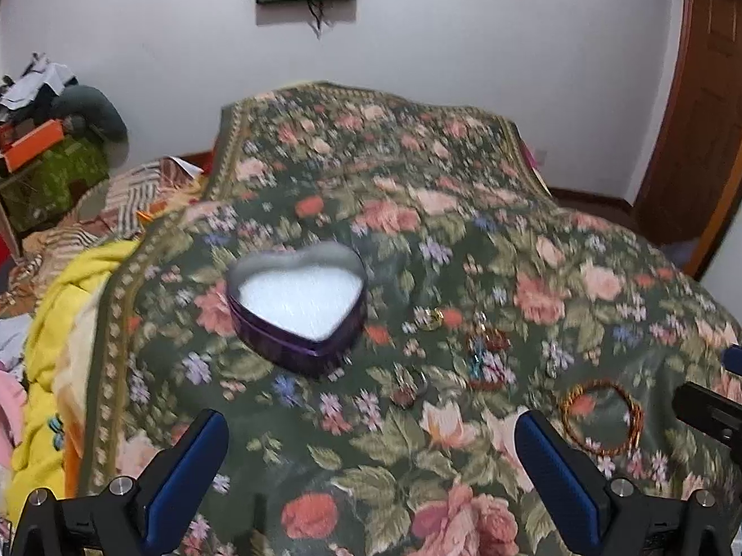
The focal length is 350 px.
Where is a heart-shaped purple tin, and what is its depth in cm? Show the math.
Location: (299, 307)
Endpoints: (233, 322), (366, 301)
Size in the image = √((366 − 233)² + (322 − 301)²) = 135 px
Actual size ≈ 9.0 cm
Distance from the camera = focal length × actual size / size in the image = 350 × 9.0 / 135 = 23.3 cm
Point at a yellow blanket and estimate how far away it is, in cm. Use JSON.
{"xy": [86, 279], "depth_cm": 33.8}
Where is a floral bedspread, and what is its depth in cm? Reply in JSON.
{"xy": [361, 538], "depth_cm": 14.3}
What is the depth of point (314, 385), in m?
0.21
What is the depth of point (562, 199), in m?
1.79
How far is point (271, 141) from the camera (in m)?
0.58
